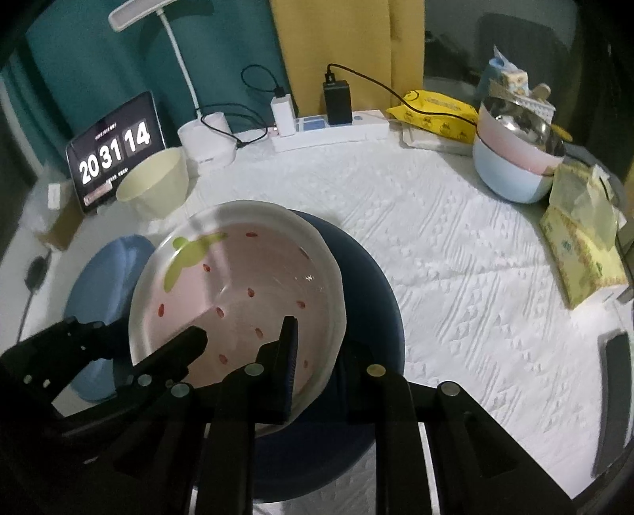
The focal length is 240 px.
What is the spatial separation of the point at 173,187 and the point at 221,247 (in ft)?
0.67

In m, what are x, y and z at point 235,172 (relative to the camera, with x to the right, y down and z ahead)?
(-0.119, -0.131, 0.341)

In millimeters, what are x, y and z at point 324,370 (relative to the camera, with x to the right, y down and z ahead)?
(4, 41, 82)

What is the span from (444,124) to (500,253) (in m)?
0.21

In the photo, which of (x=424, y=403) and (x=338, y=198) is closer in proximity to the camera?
(x=424, y=403)

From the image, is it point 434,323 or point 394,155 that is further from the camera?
point 394,155

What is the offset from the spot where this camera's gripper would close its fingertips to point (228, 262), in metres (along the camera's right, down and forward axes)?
(-0.056, -0.034, 0.023)

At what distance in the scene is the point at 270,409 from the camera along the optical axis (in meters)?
0.06

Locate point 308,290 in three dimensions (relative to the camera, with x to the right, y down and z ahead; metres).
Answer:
(-0.003, 0.018, 0.133)

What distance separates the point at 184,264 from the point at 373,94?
38.4 centimetres

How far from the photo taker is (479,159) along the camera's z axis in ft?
0.72

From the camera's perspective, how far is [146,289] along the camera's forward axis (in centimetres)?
12.2

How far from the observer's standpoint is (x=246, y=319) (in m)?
0.16

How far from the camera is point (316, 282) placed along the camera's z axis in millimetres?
117

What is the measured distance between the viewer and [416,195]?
0.839 feet

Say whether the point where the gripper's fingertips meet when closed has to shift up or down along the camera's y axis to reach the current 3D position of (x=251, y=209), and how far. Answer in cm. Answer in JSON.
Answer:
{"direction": "up", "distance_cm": 6.4}

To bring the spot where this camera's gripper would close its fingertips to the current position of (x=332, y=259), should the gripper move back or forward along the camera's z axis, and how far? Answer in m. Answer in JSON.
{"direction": "back", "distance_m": 0.027}

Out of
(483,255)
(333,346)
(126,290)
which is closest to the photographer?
(333,346)

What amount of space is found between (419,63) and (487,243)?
0.984 feet

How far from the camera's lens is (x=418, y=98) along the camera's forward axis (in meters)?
0.29

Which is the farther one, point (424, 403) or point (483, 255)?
point (483, 255)

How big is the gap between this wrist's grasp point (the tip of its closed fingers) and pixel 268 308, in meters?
0.04

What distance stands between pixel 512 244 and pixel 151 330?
0.32m

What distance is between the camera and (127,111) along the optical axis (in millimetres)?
301

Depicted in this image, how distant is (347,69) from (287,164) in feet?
0.53

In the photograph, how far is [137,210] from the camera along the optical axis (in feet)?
0.87

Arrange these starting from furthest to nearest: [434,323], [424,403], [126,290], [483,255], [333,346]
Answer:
[126,290], [483,255], [434,323], [333,346], [424,403]
